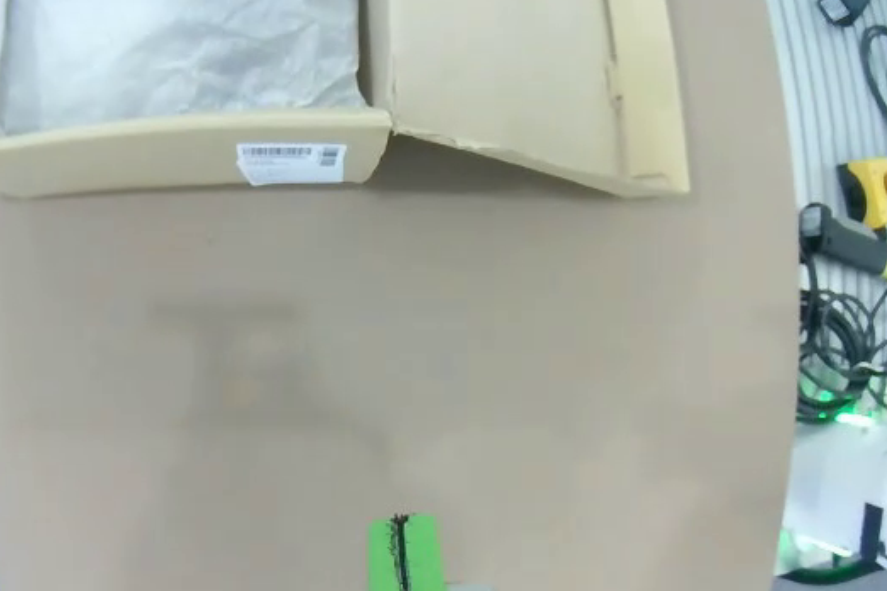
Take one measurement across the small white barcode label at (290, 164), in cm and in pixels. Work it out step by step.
Real span ~ 5.2 cm
Edge pixels: (237, 164), (344, 164)
Span in pixels = 344 - 237 = 107 px
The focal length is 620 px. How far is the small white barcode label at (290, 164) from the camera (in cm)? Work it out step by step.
Depth = focal length * real span / span in pixels = 620 * 5.2 / 107 = 30.1 cm
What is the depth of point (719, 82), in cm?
38.3
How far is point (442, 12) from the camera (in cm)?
24.9
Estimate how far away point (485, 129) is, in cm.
26.3
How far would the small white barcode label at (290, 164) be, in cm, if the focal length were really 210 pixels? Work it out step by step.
Depth = focal length * real span / span in pixels = 210 * 5.2 / 107 = 10.2 cm
